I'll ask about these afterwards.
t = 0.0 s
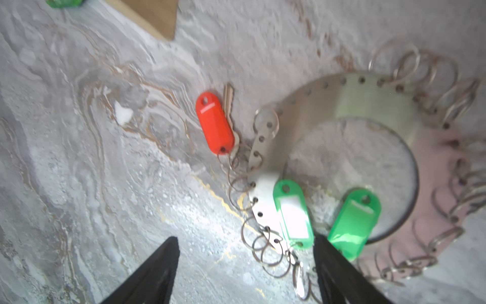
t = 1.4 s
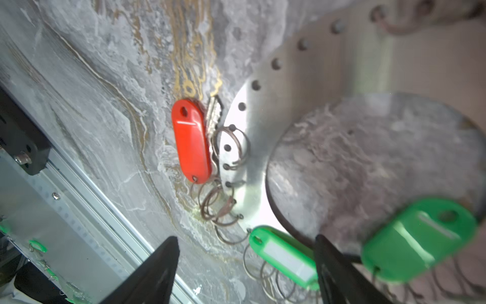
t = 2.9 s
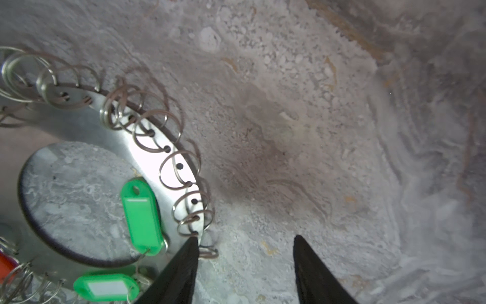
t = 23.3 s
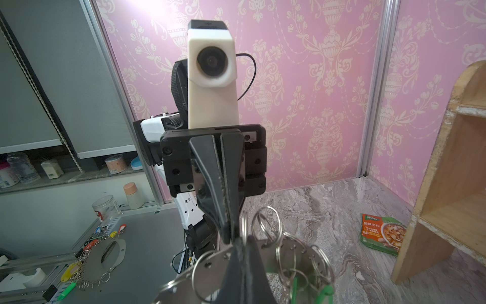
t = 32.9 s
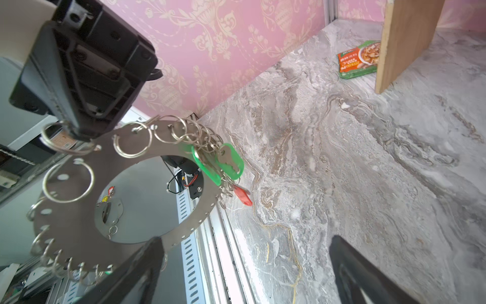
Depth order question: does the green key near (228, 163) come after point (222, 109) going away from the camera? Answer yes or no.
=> no
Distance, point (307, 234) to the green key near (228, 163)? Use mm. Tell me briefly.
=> The 3D distance between point (307, 234) and the green key near (228, 163) comes to 253 millimetres.
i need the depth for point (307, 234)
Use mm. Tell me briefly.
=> In camera coordinates, point (307, 234) has a depth of 313 millimetres.
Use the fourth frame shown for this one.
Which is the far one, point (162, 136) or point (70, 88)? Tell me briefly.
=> Comparing point (162, 136) with point (70, 88), the object at greater depth is point (70, 88).
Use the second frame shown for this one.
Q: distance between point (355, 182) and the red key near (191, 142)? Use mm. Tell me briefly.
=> The vector from point (355, 182) to the red key near (191, 142) has a length of 88 millimetres.
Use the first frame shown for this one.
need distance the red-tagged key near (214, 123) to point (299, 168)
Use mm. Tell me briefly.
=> Between the red-tagged key near (214, 123) and point (299, 168), the distance is 73 millimetres.
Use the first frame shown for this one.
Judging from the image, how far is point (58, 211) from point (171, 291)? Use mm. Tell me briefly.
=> A string stretched from point (58, 211) to point (171, 291) would measure 192 millimetres.
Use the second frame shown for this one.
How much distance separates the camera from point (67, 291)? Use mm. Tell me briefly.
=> Point (67, 291) has a depth from the camera of 437 millimetres.
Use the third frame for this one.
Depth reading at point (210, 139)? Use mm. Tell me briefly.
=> The estimated depth of point (210, 139) from the camera is 98 millimetres.
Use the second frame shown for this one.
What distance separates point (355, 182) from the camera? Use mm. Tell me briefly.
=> From where the picture was taken, point (355, 182) is about 81 millimetres away.
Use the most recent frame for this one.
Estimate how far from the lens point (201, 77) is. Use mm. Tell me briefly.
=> The depth of point (201, 77) is 707 millimetres.
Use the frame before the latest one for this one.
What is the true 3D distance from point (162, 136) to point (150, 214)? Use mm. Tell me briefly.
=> Point (162, 136) and point (150, 214) sit about 779 millimetres from each other.
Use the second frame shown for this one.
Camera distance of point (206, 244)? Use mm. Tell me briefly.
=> The camera is separated from point (206, 244) by 143 millimetres.
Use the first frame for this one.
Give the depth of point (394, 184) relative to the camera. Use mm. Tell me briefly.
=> Measured from the camera, point (394, 184) is 116 millimetres away.
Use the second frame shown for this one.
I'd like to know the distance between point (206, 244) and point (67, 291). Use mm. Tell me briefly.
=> The vector from point (206, 244) to point (67, 291) has a length of 580 millimetres.
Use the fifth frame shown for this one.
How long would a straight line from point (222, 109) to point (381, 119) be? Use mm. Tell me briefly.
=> The real-world distance between point (222, 109) and point (381, 119) is approximately 505 millimetres.
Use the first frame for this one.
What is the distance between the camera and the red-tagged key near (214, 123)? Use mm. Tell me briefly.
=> The red-tagged key near (214, 123) sits 134 millimetres from the camera.
